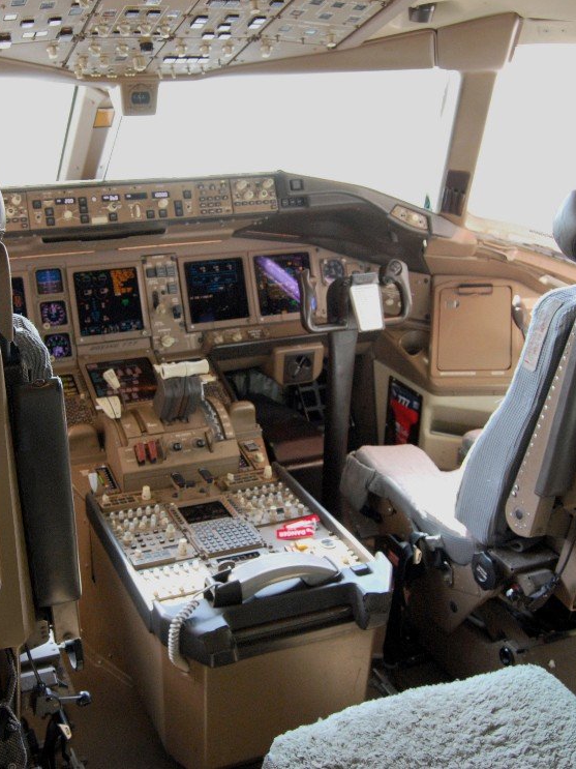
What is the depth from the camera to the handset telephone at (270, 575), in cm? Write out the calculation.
Edge pixels: (203, 596), (337, 565)
Physical size across the line of sight ~ 34.8 cm
Size in the image = sqrt((337 - 203)**2 + (596 - 565)**2) = 138 px
Focal length ~ 880 px
Depth = focal length * physical size / size in the image = 880 * 34.8 / 138 = 221.9 cm
